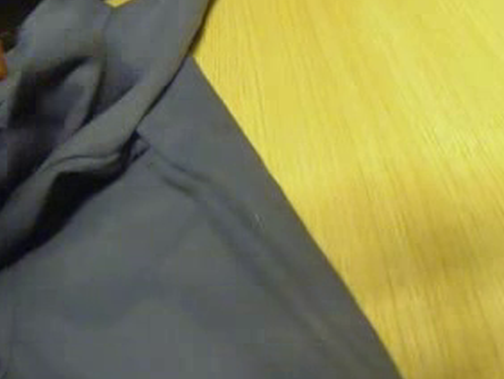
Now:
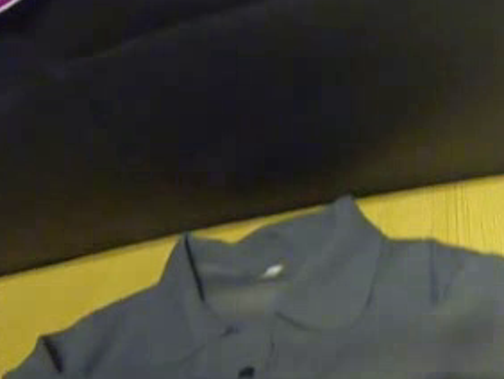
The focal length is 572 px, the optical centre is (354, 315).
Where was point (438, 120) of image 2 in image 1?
out of view
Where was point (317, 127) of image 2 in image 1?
out of view
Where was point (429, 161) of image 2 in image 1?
out of view
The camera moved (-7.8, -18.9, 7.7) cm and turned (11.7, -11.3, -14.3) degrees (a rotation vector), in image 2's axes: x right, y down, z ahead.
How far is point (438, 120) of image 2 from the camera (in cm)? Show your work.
Match in image 1: out of view, so can't triangulate
Depth ≈ 39.8 cm
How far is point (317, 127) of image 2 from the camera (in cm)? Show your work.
Match in image 1: out of view, so can't triangulate
Depth ≈ 40.3 cm
